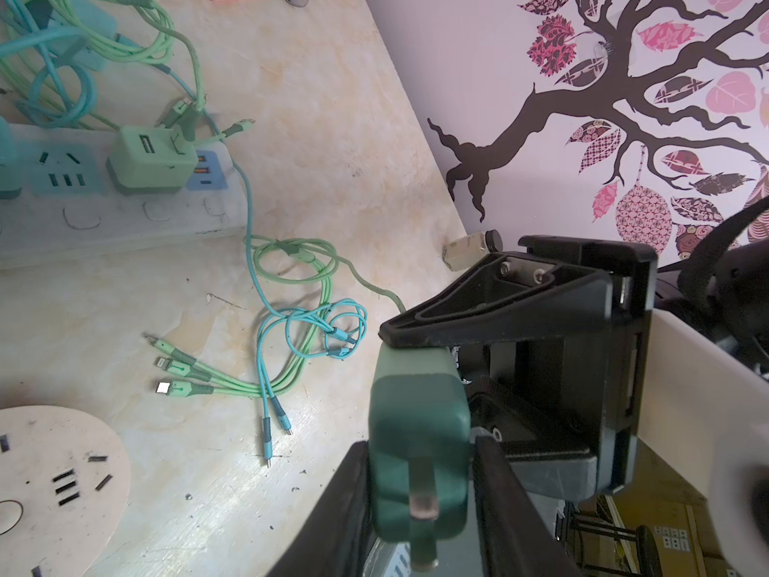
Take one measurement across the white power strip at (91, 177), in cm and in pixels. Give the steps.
True size ≈ 8.1 cm
Edges: (85, 130), (102, 253)
Apparent size = sqrt((102 - 85)^2 + (253 - 130)^2) = 124 px
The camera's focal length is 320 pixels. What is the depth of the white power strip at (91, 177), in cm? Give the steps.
Distance from the camera = focal length * true size / apparent size = 320 * 8.1 / 124 = 20.9 cm
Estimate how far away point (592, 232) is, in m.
0.71
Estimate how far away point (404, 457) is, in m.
0.08
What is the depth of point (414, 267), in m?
0.55
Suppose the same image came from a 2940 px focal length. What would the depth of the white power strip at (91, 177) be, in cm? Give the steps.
Distance from the camera = focal length * true size / apparent size = 2940 * 8.1 / 124 = 192.0 cm
